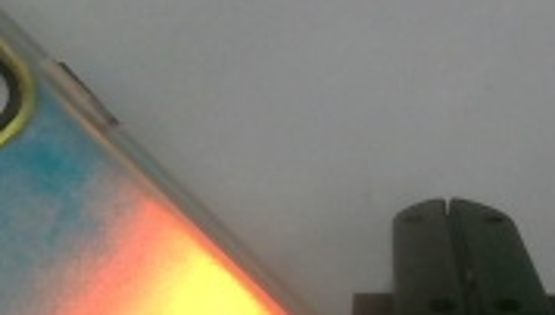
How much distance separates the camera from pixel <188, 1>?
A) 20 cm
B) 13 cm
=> B) 13 cm
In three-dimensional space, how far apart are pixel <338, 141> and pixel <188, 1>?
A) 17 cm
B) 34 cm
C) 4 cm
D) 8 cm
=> C) 4 cm
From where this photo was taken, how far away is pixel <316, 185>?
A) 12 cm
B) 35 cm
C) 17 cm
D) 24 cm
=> A) 12 cm
